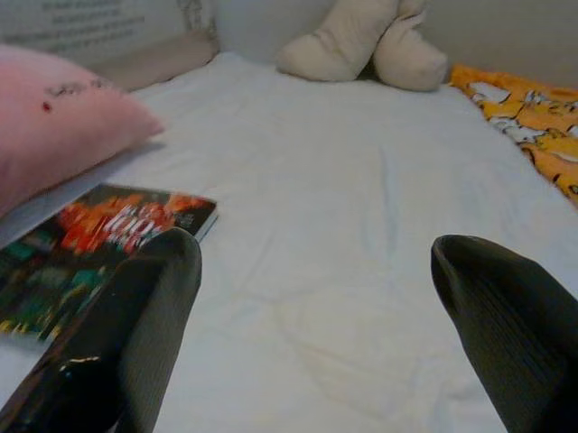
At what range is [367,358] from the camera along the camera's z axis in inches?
10.51

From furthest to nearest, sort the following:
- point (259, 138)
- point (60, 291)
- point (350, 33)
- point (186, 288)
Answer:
point (350, 33) → point (259, 138) → point (60, 291) → point (186, 288)

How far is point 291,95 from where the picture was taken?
0.852 meters

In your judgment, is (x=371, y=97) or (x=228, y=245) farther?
(x=371, y=97)

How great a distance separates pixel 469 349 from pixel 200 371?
202 millimetres

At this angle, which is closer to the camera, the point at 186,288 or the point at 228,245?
the point at 186,288

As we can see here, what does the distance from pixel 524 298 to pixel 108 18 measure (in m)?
0.880

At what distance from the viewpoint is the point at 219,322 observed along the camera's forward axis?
0.281m

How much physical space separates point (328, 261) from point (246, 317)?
0.357ft

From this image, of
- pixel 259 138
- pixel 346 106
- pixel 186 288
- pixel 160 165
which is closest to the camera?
pixel 186 288

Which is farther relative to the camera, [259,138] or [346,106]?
[346,106]

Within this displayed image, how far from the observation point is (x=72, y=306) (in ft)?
0.895

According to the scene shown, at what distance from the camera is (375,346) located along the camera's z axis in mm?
276

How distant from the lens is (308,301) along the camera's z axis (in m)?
0.309

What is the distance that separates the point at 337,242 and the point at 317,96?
1.839 feet

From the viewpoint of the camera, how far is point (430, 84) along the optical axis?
0.986 meters

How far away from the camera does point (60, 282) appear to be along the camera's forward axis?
29.2 cm

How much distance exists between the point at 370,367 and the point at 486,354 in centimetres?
20.0

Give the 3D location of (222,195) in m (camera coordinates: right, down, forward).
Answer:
(-0.082, -0.024, 0.450)

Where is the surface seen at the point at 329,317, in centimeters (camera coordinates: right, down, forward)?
(3.2, 8.4, 29.6)

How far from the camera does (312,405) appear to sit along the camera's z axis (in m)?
0.232

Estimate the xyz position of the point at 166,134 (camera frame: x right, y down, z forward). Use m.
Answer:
(-0.199, -0.129, 0.590)

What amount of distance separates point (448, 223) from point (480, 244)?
390 mm
